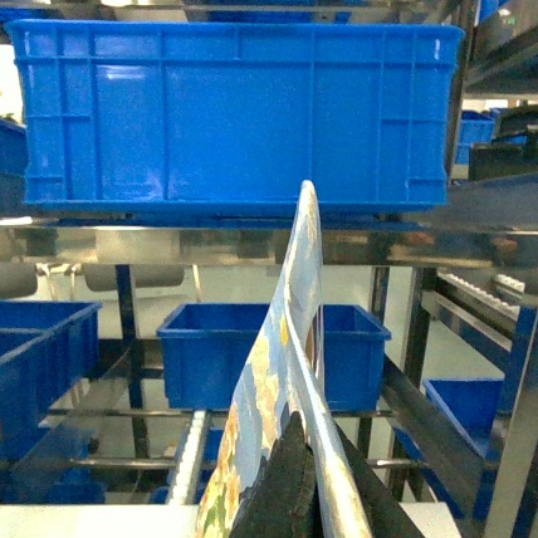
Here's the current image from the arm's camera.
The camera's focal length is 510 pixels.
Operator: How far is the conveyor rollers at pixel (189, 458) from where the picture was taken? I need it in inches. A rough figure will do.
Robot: 33
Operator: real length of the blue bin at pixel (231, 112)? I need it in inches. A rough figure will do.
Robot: 15
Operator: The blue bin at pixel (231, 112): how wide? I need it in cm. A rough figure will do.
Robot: 17
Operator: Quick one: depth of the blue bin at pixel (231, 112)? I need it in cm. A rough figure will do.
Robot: 46
